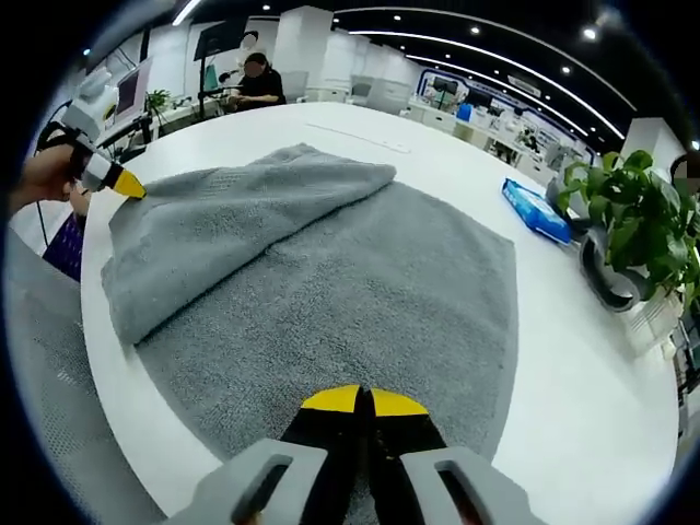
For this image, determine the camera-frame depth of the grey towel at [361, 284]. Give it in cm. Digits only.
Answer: 15.9
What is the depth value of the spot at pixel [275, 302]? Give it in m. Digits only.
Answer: 0.137
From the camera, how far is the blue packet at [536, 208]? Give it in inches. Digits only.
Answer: 12.0
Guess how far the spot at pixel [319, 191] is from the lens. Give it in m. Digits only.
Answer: 0.212
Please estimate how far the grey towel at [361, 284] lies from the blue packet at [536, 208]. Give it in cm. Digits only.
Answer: 36.7
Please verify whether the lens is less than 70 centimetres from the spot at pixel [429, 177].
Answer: Yes.
